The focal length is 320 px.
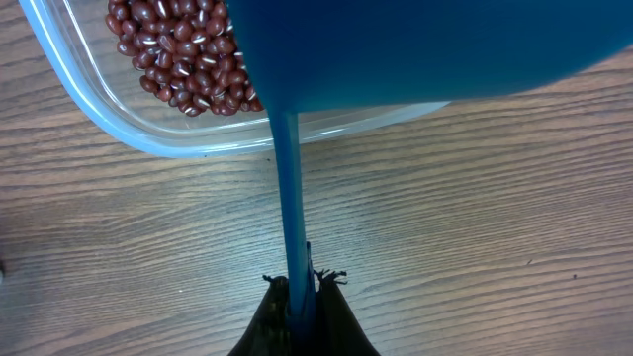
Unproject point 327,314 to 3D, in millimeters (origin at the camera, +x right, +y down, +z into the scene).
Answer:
(3, 30, 69)

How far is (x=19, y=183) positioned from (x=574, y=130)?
0.356 m

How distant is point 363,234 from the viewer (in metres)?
0.228

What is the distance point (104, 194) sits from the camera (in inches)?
8.17

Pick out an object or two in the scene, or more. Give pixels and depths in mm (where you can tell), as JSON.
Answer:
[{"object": "blue scoop", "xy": [415, 49]}, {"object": "clear tub", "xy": [148, 133]}, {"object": "beans", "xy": [183, 49], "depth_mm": 123}]

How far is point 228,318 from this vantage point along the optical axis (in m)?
0.254

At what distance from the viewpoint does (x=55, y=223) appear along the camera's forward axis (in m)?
0.214

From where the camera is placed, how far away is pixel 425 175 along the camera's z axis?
21.2cm

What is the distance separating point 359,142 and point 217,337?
7.78 inches

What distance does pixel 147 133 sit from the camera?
12.1cm

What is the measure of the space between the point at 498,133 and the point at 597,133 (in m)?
0.066

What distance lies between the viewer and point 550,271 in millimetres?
250

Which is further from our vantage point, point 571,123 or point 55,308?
point 55,308

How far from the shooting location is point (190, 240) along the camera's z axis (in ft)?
0.735

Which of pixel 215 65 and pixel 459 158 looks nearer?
pixel 215 65

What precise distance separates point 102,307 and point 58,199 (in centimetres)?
9.3

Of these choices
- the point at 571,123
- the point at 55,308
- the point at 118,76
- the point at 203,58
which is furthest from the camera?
the point at 55,308

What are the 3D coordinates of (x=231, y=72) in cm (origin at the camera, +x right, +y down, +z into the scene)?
(-3.2, -4.1, 12.6)
